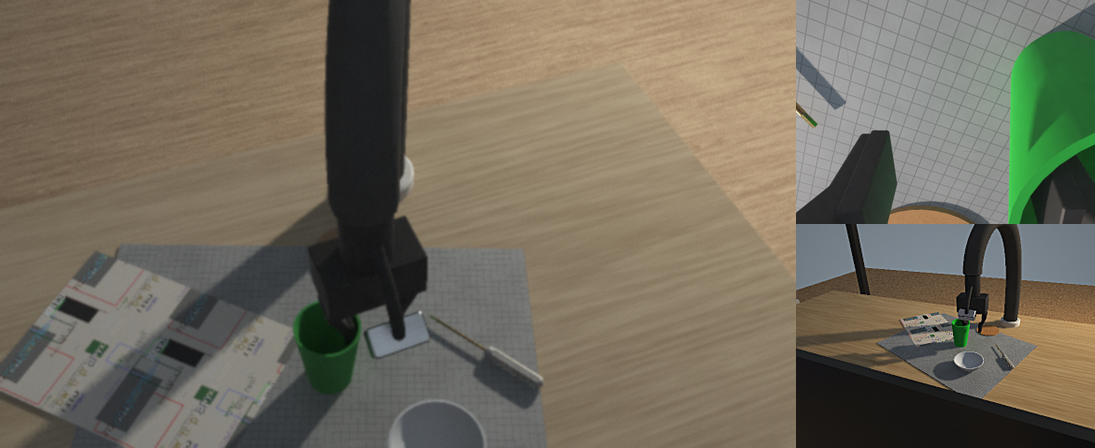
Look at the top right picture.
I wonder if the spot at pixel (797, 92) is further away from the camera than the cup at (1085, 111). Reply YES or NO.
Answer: YES
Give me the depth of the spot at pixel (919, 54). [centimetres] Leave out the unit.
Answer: 16.6
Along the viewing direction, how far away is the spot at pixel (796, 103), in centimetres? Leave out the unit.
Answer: 17.9
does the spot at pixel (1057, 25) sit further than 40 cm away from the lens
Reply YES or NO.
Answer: NO
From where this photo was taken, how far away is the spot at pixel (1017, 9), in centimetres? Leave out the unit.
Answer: 15.0
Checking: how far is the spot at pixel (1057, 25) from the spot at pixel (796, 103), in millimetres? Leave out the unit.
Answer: 146
